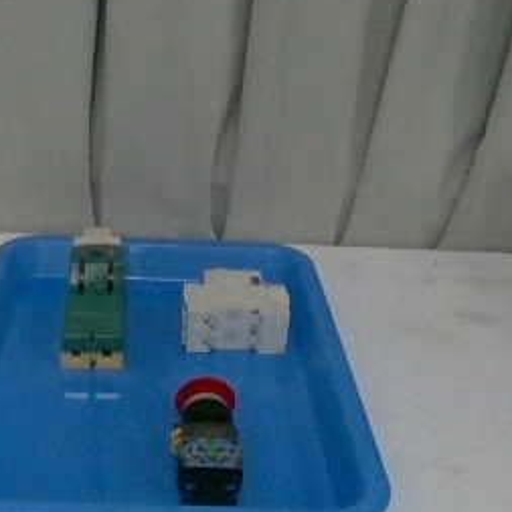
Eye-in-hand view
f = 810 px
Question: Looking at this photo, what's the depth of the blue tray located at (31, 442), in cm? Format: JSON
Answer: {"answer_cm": 50.3}

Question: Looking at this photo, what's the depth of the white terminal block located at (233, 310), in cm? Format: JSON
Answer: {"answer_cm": 57.6}

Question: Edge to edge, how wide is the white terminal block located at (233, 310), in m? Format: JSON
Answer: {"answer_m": 0.075}

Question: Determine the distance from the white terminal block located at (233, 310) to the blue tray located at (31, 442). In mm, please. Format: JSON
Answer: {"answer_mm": 173}

